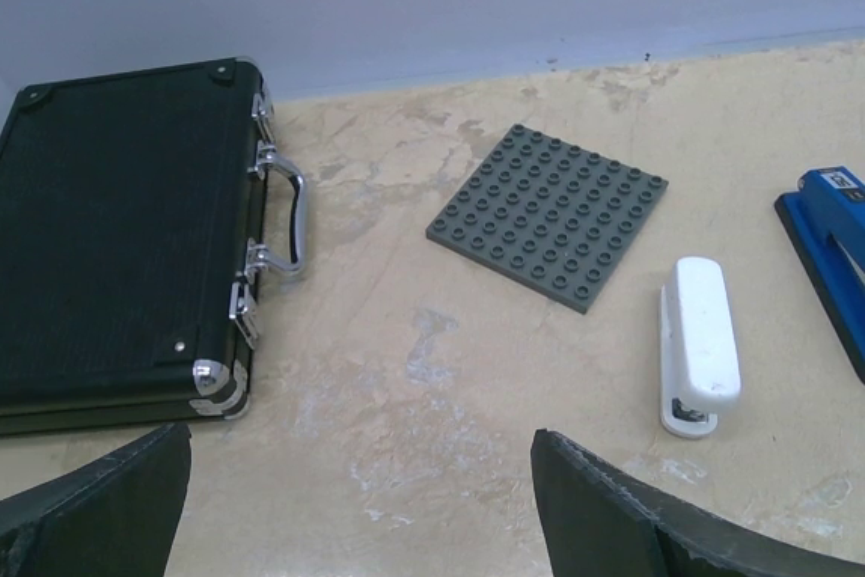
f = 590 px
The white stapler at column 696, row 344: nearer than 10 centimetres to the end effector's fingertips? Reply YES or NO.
NO.
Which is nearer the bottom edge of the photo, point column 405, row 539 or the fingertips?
Point column 405, row 539.
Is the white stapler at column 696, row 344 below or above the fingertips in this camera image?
Above.
